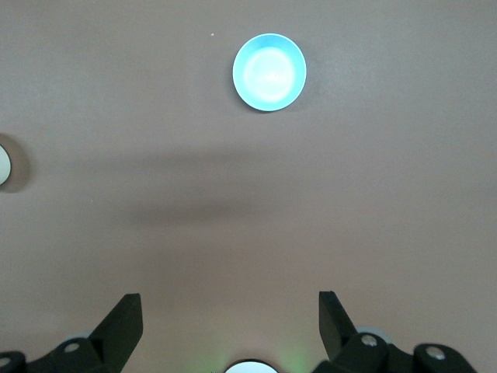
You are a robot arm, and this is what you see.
I need the width of the blue bowl at (x=269, y=71). Tell me briefly. Answer: Around 124 millimeters, I'd say.
Estimate depth: the blue bowl at (x=269, y=71). Tell me briefly. Answer: Somewhere near 527 millimeters.
depth of the white bowl at (x=4, y=163)
Answer in a sentence. Answer: I'd estimate 568 millimeters.
